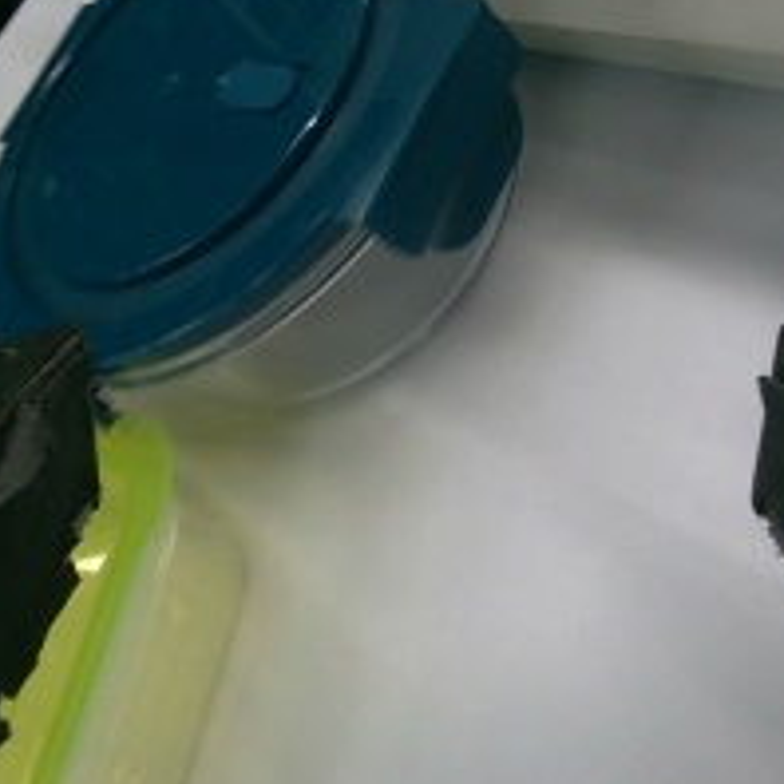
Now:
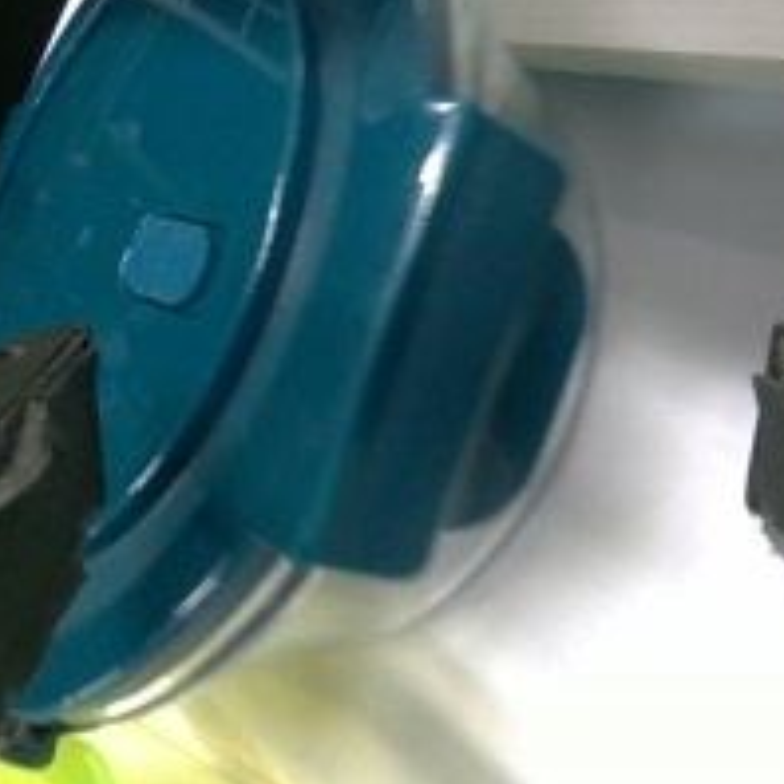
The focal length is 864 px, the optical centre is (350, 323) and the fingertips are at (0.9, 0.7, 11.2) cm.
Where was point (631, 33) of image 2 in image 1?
[555, 16]
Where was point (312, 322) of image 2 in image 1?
[370, 110]
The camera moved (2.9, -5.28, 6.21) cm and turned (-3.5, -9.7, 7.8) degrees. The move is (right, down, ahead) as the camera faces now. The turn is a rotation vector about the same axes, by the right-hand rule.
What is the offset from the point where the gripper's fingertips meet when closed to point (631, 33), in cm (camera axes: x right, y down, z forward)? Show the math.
In image 1: (555, 16)
Lens distortion: small
With the camera's turn undone = (555, 16) rotated by (3.5, 9.7, -7.8) degrees = (673, -101)
Disparity in y = -101 - 33 = -134 px
Pixels from centre = -101 - 323 = -424 px
Depth = (focal length * move down - pixels from centre * move ahead) / disparity = (864 * (-5.28) - (-424) * 6.21) / (-134) = (-4561.92 - (-2633.04)) / (-134) = -1928.88 / (-134) = 14.4 cm
Right of the camera = (x - centre x) * depth / focal length = (631 - 350) * 14.4 / 864 = 4.7 cm
Down from the camera = (y - centre y) * depth / focal length = (33 - 323) * 14.4 / 864 = -4.8 cm
From the fingertips = (right, down, depth) - fingertips = (4.7, -4.8, 14.4) - (0.9, 0.7, 11.2) = (3.8, -5.5, 3.2) cm
If I closed now, would that point be between the fingertips? no
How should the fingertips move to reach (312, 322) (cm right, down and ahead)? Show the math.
In image 1: (370, 110)
Lens distortion: small
With the camera's turn undone = (370, 110) rotated by (3.5, 9.7, -7.8) degrees = (486, 38)
Disparity in y = 38 - 322 = -284 px
Pixels from centre = 38 - 323 = -285 px
Depth = (focal length * move down - pixels from centre * move ahead) / disparity = (864 * (-5.28) - (-285) * 6.21) / (-284) = (-4561.92 - (-1769.85)) / (-284) = -2792.07 / (-284) = 9.8 cm
Right of the camera = (x - centre x) * depth / focal length = (312 - 350) * 9.8 / 864 = -0.4 cm
Down from the camera = (y - centre y) * depth / focal length = (322 - 323) * 9.8 / 864 = 0.0 cm
From the fingertips = (right, down, depth) - fingertips = (-0.4, 0.0, 9.8) - (0.9, 0.7, 11.2) = (-1.3, -0.7, -1.4) cm
If I closed now, would that point be between the fingertips? maybe
